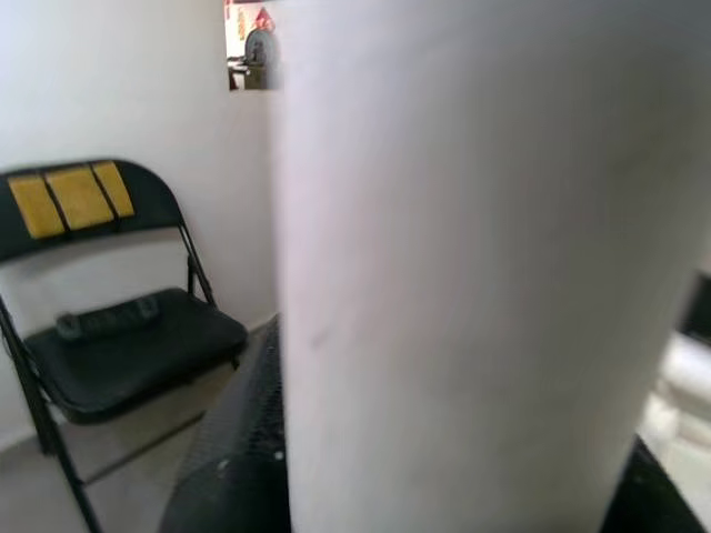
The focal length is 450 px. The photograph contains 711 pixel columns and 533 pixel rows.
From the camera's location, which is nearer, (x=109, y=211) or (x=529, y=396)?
(x=529, y=396)

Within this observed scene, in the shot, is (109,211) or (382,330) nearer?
(382,330)

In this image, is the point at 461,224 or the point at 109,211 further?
the point at 109,211

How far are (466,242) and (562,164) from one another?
15mm

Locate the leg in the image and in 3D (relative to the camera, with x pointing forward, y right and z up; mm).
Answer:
[477,279], at (58, 15, -2)

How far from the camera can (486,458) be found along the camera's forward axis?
0.06m

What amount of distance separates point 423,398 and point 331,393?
0.046 ft

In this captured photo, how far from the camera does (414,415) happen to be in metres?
0.06

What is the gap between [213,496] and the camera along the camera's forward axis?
6.4cm

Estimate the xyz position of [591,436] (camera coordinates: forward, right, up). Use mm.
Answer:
(65, 34, -25)

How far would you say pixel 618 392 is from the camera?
0.211ft

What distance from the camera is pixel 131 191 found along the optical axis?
38.76 inches

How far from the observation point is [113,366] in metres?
0.85

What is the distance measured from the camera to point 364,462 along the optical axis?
0.07 metres

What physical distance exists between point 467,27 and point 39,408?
104.1 centimetres

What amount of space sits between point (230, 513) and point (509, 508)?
41 mm

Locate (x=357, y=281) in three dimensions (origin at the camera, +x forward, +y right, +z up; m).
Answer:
(0.062, 0.000, -0.003)

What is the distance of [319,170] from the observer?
2.45 inches
